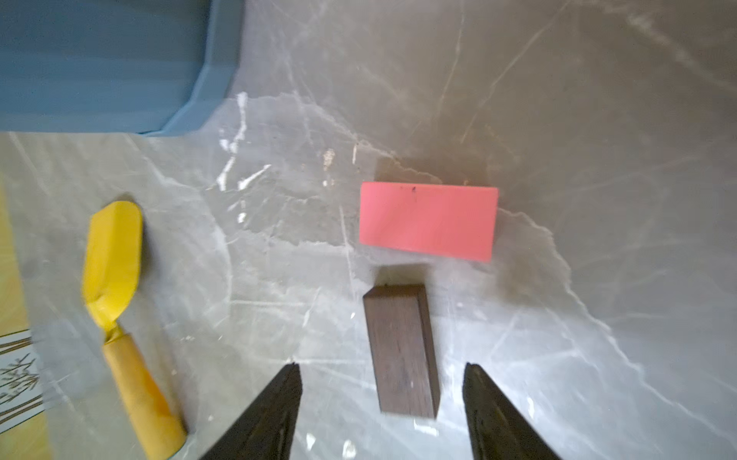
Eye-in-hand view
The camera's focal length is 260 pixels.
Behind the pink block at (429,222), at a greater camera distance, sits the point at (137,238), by 0.09 metres.
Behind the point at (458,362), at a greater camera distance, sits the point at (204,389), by 0.08 metres.
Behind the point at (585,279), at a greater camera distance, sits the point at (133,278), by 0.09 metres.
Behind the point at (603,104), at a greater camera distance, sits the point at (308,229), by 0.06 metres.
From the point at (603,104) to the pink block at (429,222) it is 0.08 metres.
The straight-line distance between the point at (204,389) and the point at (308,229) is 0.17 metres.
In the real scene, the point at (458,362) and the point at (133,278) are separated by 0.24 metres, point to point.
